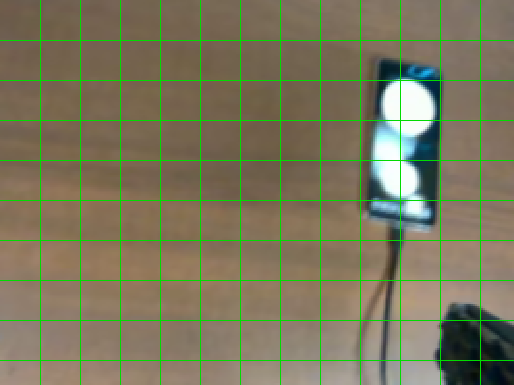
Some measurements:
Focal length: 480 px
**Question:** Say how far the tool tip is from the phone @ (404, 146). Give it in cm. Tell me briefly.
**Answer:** The gap from the gripper tips to the phone @ (404, 146) is around 41.2 cm.

